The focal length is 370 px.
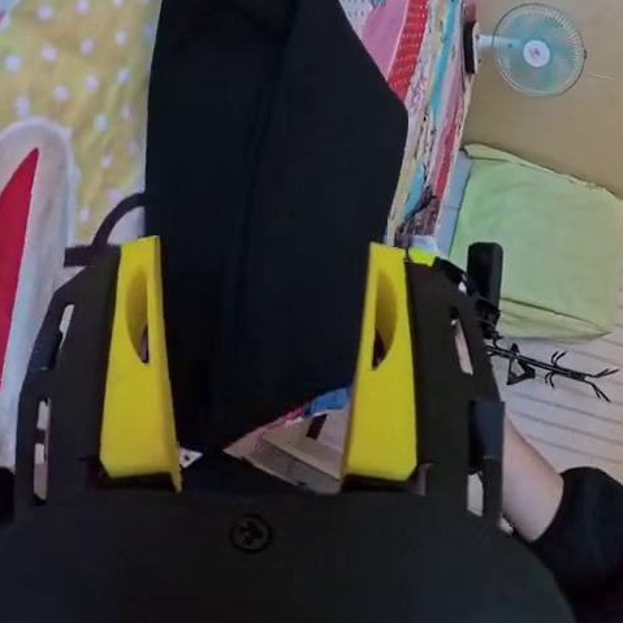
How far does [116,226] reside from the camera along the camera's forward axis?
0.173 meters

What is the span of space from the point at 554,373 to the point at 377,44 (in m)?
2.111

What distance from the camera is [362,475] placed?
69 millimetres

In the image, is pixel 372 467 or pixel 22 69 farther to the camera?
pixel 22 69

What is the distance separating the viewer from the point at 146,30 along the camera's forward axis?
0.142 meters

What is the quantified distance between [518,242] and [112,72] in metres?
2.101

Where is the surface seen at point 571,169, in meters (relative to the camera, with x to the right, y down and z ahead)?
(1.564, -0.757, 1.777)

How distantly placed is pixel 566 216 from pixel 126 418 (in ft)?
7.612

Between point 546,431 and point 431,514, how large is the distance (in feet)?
8.059

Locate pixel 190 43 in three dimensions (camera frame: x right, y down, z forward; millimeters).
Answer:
(-69, -155, 170)

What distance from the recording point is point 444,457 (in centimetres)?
7.0

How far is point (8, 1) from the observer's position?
0.078 m

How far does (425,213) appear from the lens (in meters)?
0.856

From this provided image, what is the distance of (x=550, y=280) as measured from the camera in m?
1.776

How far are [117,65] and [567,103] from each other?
2022 mm

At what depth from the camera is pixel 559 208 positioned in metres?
1.785

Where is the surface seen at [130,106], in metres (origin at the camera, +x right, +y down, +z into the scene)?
(-0.093, -0.104, 0.154)

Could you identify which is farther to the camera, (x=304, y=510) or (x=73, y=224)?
(x=73, y=224)

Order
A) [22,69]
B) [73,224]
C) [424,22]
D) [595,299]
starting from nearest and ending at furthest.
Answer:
[22,69] → [73,224] → [424,22] → [595,299]

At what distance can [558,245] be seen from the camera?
1.772 metres

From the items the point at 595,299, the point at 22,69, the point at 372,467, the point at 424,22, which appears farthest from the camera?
the point at 595,299

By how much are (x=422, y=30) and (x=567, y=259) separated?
169.1 centimetres

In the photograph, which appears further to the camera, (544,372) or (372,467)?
(544,372)
